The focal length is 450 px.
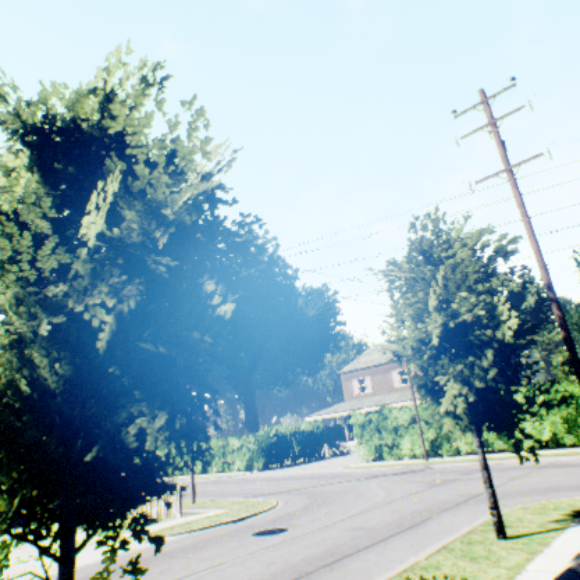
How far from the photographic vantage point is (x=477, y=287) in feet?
31.1

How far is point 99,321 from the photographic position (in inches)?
143

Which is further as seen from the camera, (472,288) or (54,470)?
(472,288)

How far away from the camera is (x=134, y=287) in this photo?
3.86 m

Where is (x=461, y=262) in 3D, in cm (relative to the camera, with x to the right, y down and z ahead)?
(404, -69, 1036)

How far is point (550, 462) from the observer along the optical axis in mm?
19905

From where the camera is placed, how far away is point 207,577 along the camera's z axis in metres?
10.2

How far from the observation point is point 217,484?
3171 centimetres

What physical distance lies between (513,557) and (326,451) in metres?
40.2

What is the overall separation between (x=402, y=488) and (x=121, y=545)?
51.8ft

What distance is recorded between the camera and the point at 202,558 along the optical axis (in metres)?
12.0

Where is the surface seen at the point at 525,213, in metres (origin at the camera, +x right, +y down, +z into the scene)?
(6.75, -2.23, 12.45)

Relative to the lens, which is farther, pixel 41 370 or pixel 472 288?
pixel 472 288

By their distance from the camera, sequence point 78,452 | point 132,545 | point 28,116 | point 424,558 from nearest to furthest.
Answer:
point 78,452 → point 28,116 → point 424,558 → point 132,545

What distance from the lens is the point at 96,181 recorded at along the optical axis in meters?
5.02

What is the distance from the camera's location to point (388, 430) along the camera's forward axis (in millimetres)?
30289

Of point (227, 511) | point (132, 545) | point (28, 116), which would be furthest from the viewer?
point (227, 511)

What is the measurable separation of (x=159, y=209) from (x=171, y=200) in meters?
0.20

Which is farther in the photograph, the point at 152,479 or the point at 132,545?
the point at 132,545

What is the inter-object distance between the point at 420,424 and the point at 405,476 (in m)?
5.90

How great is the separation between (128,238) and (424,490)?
16.7 meters

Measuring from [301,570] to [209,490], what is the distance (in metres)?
20.9

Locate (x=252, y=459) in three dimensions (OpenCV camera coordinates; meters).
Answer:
(-3.10, 13.94, 38.59)
